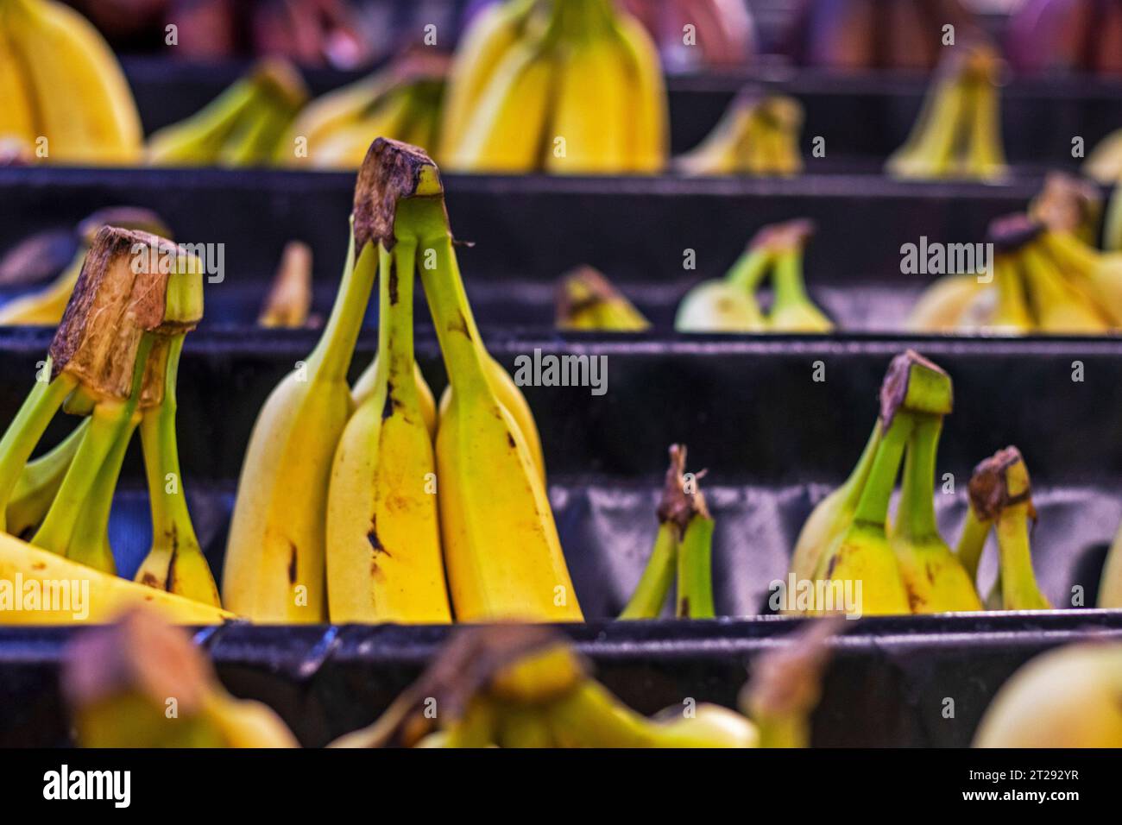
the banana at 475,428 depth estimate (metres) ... 0.579
